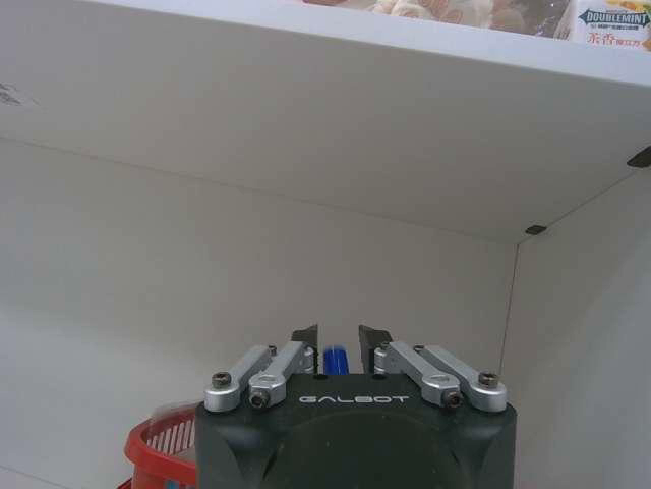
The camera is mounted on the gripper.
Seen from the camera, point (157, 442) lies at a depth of 26.5 cm.
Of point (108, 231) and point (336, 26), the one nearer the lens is point (336, 26).
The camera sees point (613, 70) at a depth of 15.6 cm.
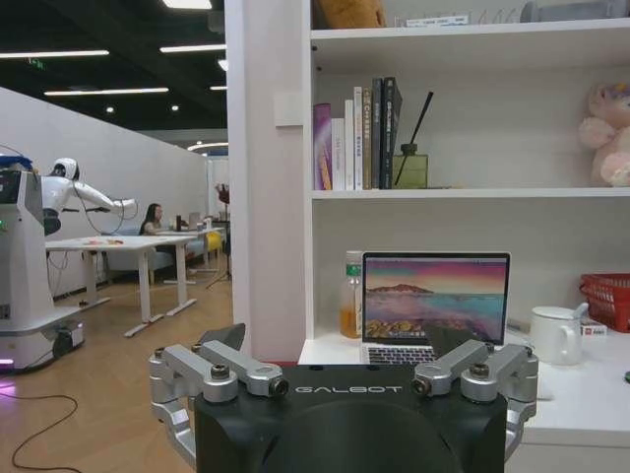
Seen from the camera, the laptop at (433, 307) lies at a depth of 82.3 cm.
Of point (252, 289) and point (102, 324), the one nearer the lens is point (252, 289).
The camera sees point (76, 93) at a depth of 581.7 cm.
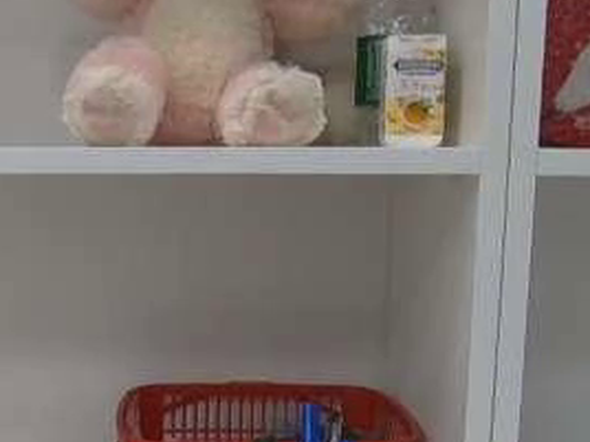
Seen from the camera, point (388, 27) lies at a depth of 71.1 cm.
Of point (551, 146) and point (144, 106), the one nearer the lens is point (144, 106).
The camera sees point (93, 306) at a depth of 83.6 cm.
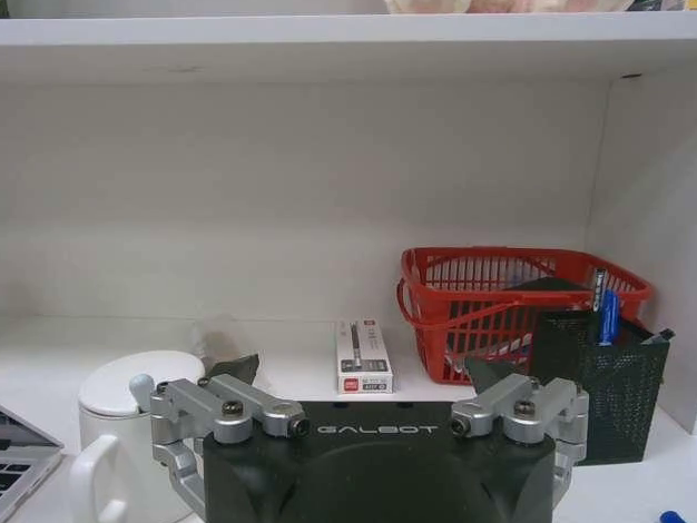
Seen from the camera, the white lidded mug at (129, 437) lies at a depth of 27.6 cm.
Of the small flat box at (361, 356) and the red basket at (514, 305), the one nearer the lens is the red basket.
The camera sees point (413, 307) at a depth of 49.5 cm.
